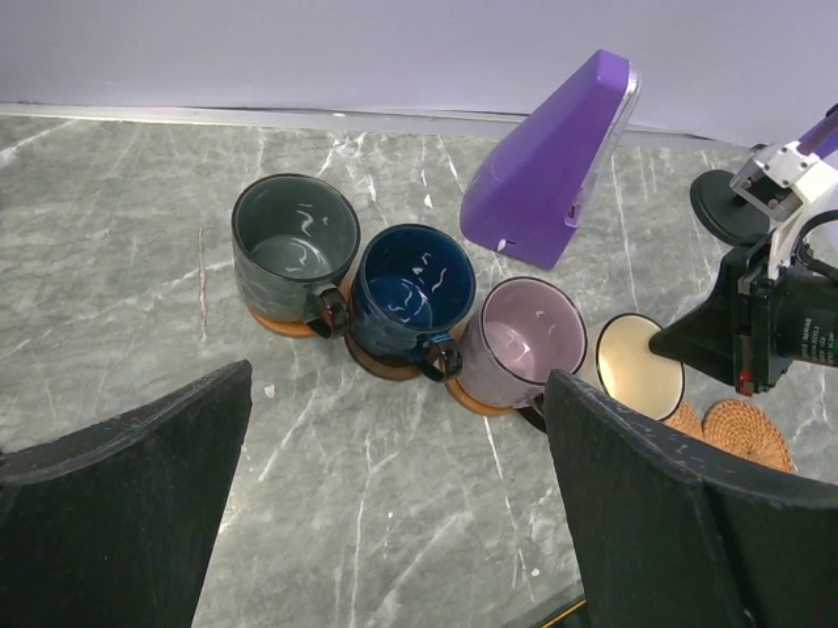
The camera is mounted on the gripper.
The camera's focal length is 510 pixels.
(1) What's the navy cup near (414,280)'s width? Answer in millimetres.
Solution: Approximately 88 millimetres.
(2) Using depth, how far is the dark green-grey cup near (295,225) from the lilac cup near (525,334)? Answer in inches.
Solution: Around 8.5 inches.
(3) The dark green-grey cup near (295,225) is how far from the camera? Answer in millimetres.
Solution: 419 millimetres, roughly.
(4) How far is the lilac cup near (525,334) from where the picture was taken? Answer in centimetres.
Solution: Close to 45.0 centimetres.
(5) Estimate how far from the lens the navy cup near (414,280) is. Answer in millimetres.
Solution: That's 441 millimetres.
